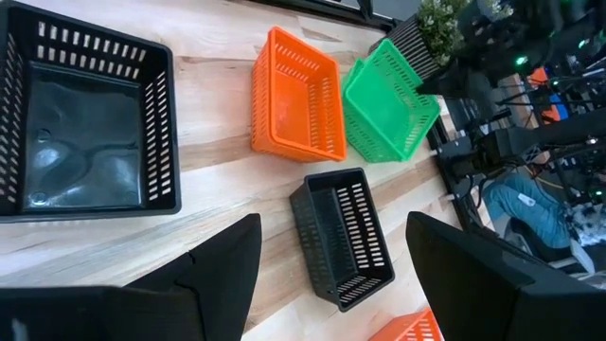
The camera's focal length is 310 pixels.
What distance is pixel column 561, row 189 from the camera at in inches? Answer: 82.4 inches
Is the camera more than 20 inches away from pixel column 115, row 131? Answer: no
Need depth of pixel column 183, row 207 from the camera. [inches] Answer: 12.0 inches
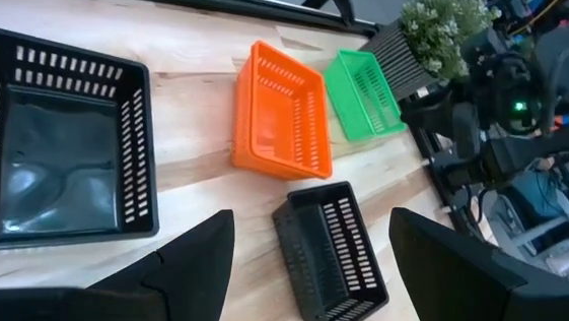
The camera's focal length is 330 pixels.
What distance is pixel column 367, row 212 from the camera at in inches? Answer: 20.7 inches
Is the camera more than 40 inches away from pixel column 259, row 220? Answer: no
Need depth of pixel column 383, row 246 from the camera. [inches] Answer: 20.6 inches
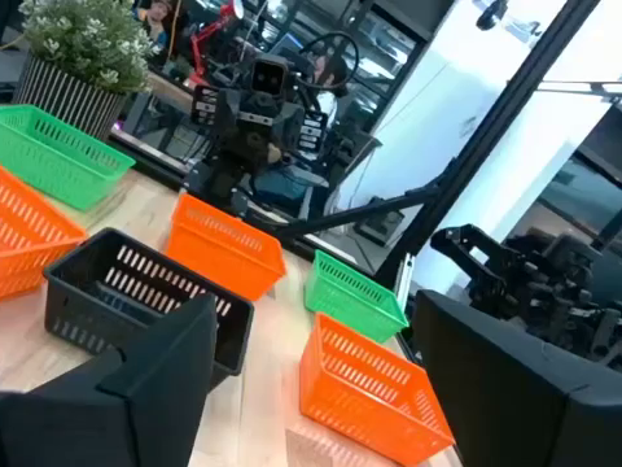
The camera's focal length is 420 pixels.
What distance is pixel column 268, row 375 from the camera at in inches? Answer: 16.5 inches
Is the camera more than 50 inches away from pixel column 239, row 275? Answer: no
Need depth of pixel column 430, row 39 from the camera. [inches] Answer: 182.5 inches
